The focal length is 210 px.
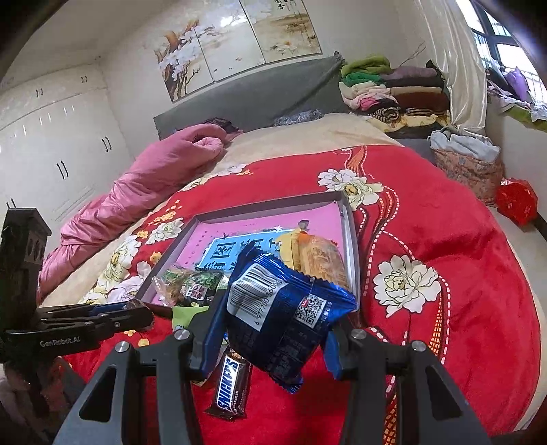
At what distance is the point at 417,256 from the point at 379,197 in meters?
0.14

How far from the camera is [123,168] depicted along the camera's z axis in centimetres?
221.7

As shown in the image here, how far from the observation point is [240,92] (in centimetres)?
174.3

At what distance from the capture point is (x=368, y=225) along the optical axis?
273 mm

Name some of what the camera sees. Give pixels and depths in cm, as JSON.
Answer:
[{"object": "blue foil biscuit packet", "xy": [284, 318], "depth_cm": 8.9}]

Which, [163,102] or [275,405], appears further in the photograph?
[163,102]

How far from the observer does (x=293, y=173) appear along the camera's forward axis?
0.53m

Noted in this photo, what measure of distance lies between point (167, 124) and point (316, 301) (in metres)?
2.66

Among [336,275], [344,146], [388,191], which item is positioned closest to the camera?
[336,275]

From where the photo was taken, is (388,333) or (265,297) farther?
(388,333)

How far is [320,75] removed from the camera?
4.918 feet

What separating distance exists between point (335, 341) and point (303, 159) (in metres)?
0.60

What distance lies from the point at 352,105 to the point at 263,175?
4.652ft

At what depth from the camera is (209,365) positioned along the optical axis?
7.0cm

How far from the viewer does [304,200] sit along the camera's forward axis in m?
0.35

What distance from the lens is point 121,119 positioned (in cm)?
203.3

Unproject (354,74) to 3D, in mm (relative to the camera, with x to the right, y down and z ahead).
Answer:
(667, -1331, 1203)

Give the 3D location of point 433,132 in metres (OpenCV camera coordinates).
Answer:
(1.156, -0.759, 1.011)
